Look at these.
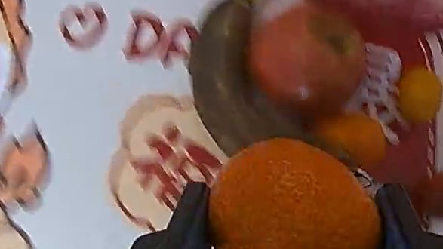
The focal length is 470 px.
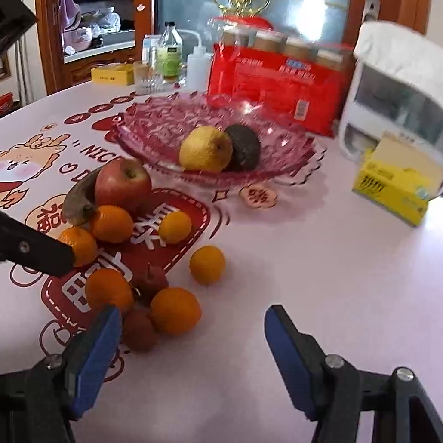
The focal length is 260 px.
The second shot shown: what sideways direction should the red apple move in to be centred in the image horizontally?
Right
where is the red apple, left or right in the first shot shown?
Right
